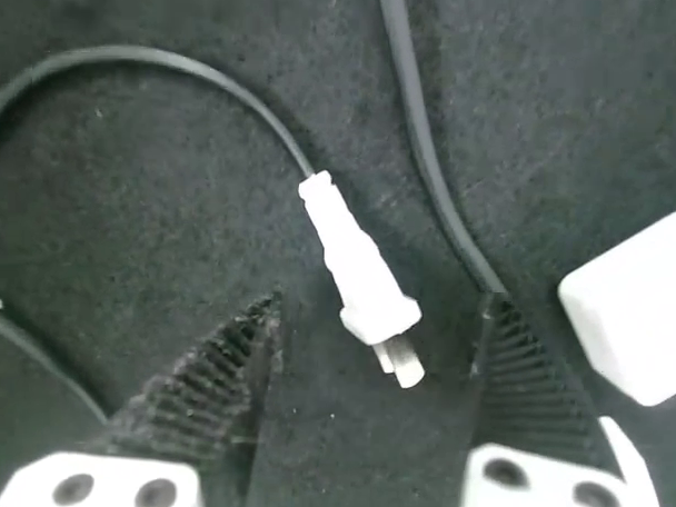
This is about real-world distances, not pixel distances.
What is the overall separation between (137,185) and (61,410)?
0.239 ft

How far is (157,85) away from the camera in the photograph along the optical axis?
4.39 inches

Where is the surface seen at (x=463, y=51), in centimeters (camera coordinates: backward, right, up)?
(-10.9, 2.7, 4.4)

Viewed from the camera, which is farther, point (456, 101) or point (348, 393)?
point (348, 393)

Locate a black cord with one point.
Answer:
(147,55)

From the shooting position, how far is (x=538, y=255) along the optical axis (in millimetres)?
127

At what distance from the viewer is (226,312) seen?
0.436 ft

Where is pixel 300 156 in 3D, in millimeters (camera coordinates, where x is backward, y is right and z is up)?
(-117, -9, 23)

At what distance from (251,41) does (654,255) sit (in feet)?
0.325

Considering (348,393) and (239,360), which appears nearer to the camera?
(239,360)

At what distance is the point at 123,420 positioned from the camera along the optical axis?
0.088 metres

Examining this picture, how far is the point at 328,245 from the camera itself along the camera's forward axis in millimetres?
120

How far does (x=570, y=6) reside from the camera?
0.106m

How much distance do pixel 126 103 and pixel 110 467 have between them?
3.01 inches

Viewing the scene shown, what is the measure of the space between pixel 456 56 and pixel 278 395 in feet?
0.323

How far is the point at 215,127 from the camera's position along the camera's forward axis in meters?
0.115

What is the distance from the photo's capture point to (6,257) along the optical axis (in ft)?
0.416
